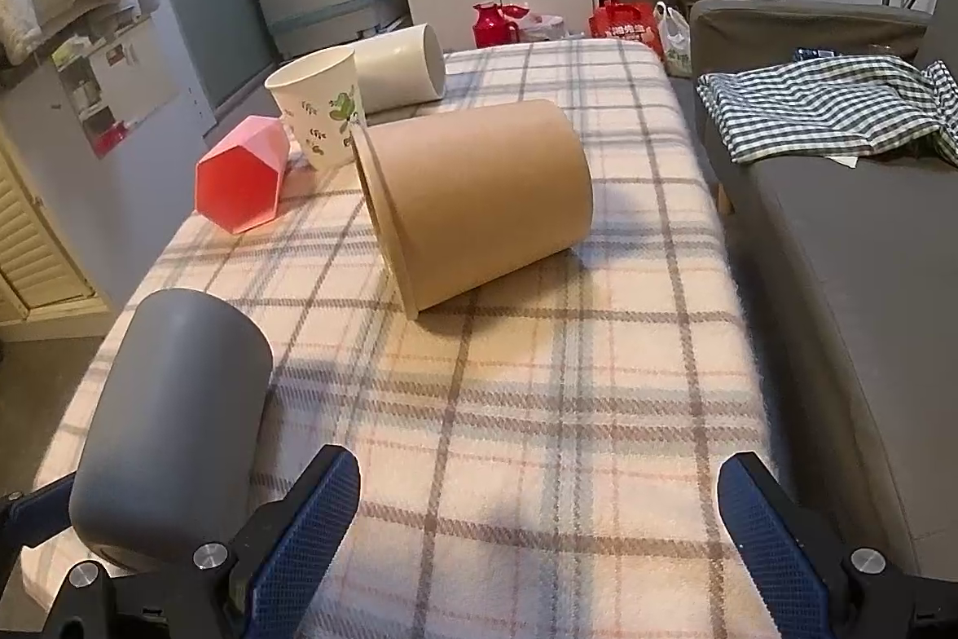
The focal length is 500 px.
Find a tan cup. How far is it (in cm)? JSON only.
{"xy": [470, 196], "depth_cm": 18.4}
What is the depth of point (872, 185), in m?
0.579
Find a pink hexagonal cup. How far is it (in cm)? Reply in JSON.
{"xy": [239, 174], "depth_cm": 28.3}
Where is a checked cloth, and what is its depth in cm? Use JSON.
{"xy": [538, 631], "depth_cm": 13.1}
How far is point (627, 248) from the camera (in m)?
0.241
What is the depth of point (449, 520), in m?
0.160
